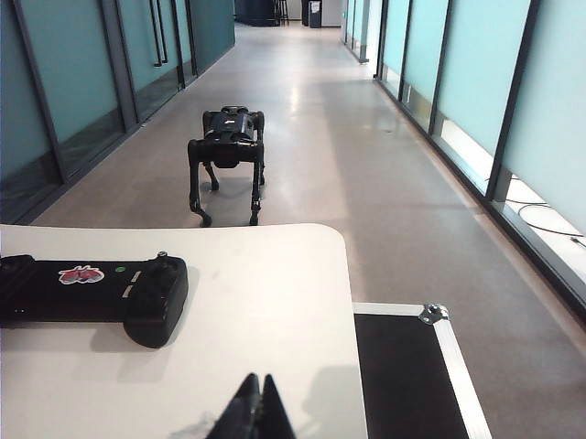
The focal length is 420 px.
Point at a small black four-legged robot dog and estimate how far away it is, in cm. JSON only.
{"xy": [229, 144], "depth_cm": 169.8}
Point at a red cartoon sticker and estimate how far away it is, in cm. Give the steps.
Pixel: (82, 274)
Edges: (60, 275), (102, 273)
Apparent size = √((102 − 60)² + (275 − 273)²) = 42 px
True size ≈ 4.3 cm
Depth = focal length × true size / apparent size = 420 × 4.3 / 42 = 43.0 cm
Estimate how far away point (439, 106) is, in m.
2.860
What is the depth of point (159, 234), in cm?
56.9
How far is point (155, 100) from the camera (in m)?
3.724
